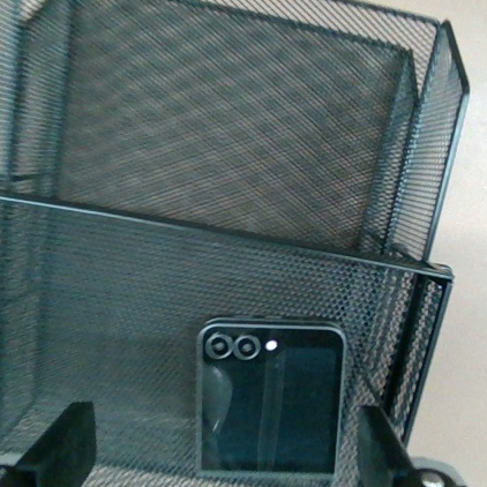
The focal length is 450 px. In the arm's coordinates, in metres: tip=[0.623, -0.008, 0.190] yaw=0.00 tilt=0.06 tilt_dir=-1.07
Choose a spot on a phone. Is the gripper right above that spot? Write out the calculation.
Phone: pixel (271, 373)
Spot straight below the gripper: (233, 356)
Error right in the image: about 0.019 m
Error up in the image: about -0.009 m
Image right, in the arm's axes = (cos(yaw), sin(yaw)) = (cos(0.00), sin(0.00)) = (1.000, 0.000)
Image up, in the arm's axes = (-sin(yaw), cos(yaw)) = (0.000, 1.000)
Move = error right * image right + error up * image up = 0.019 * (1.000, 0.000) + (-0.009) * (0.000, 1.000) = (0.019, -0.009) m
Target = tip + move = (0.623, -0.008) + (0.019, -0.009) = (0.642, -0.017) m
Distance to move = sqrt(0.019^2 + (-0.009)^2) = 0.021 m
Lined up (within 0.02 m)? 0.021 >= 0.02, so no
